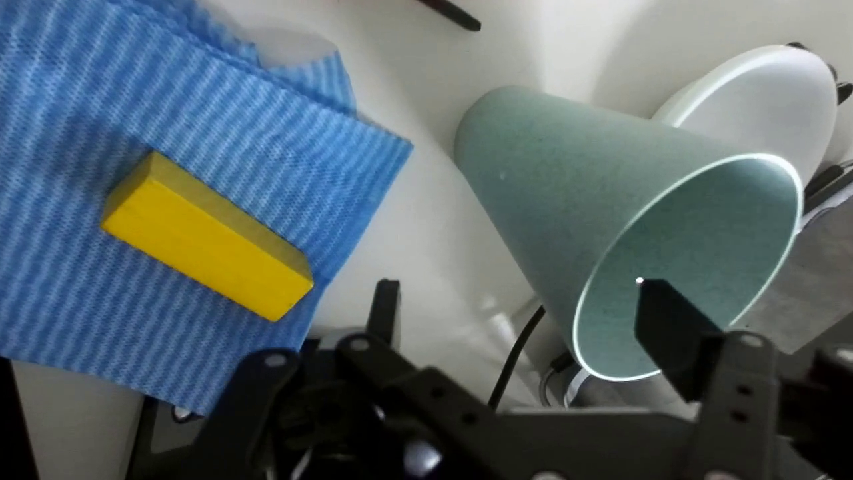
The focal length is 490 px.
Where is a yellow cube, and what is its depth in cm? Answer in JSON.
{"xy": [206, 244], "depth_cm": 19.4}
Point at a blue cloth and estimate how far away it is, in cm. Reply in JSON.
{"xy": [72, 287], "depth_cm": 20.7}
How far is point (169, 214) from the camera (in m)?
0.182
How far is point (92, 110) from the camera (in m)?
0.174
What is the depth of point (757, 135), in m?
0.294
